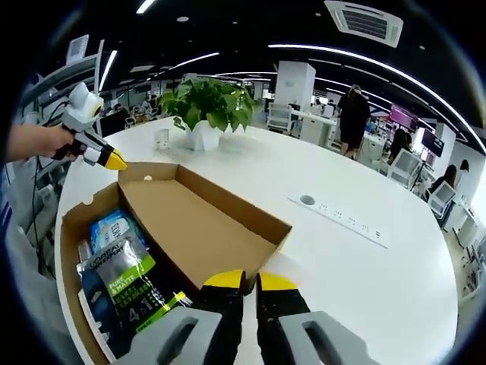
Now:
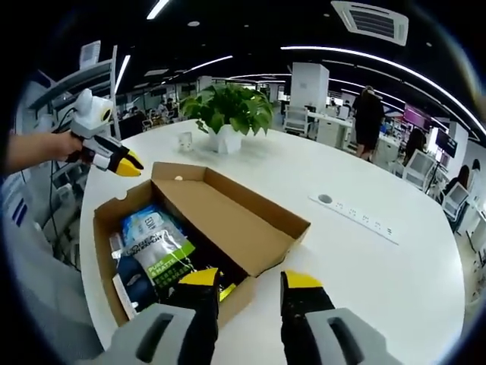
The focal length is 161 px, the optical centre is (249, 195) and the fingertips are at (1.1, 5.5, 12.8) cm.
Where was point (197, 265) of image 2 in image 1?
[157, 283]
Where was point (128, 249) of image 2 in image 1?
[91, 261]
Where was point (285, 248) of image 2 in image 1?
[264, 256]
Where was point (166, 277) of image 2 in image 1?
[126, 295]
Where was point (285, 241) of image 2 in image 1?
[263, 248]
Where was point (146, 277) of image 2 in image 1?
[107, 294]
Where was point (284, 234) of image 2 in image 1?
[262, 239]
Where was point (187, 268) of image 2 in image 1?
[147, 285]
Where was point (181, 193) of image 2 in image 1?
[147, 196]
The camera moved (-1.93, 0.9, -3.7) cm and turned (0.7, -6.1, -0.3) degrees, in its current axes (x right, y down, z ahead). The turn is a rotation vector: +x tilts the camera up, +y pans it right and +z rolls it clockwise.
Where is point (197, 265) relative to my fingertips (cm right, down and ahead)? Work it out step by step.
In image 1: (157, 283)
Lens distortion: too large to triangulate
Estimated depth ~ 17.7 cm
Right of the camera ~ -6.3 cm
Down from the camera ~ 8.6 cm
From the fingertips = (right, down, depth) - fingertips = (-6.3, 8.6, 17.7) - (1.1, 5.5, 12.8) = (-7.4, 3.1, 4.9) cm
Between the fingers? no
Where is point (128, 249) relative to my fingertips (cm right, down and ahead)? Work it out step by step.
In image 1: (91, 261)
Lens distortion: too large to triangulate
Estimated depth ~ 18.0 cm
Right of the camera ~ -18.1 cm
Down from the camera ~ 8.1 cm
From the fingertips = (right, down, depth) - fingertips = (-18.1, 8.1, 18.0) - (1.1, 5.5, 12.8) = (-19.2, 2.6, 5.2) cm
Between the fingers? no
